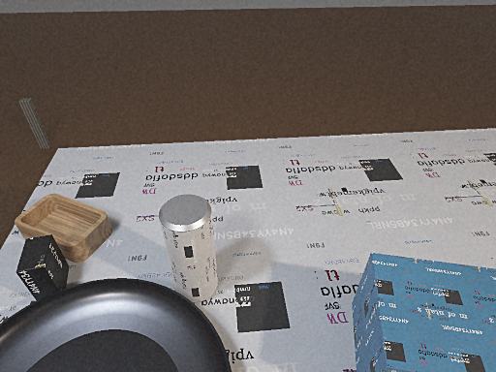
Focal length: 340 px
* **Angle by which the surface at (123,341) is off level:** 0°
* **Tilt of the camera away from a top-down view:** 49°
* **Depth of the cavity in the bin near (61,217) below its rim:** 2.6cm
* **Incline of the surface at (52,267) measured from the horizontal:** 90°
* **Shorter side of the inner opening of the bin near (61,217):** 5.6cm
